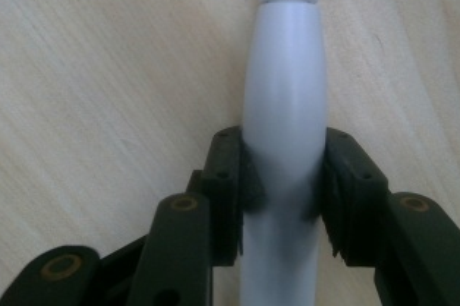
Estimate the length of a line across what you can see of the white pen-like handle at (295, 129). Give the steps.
Actual size ≈ 2.2 cm
Edge pixels: (243, 129), (324, 130)
Size in the image = sqrt((324 - 243)^2 + (130 - 129)^2) = 81 px
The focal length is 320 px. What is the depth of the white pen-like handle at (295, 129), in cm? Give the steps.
Depth = focal length * actual size / size in the image = 320 * 2.2 / 81 = 8.7 cm
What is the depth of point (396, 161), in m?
0.12
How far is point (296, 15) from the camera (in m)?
0.08
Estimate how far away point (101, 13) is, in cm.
10.2
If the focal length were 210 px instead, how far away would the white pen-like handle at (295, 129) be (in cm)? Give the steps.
Depth = focal length * actual size / size in the image = 210 * 2.2 / 81 = 5.7 cm
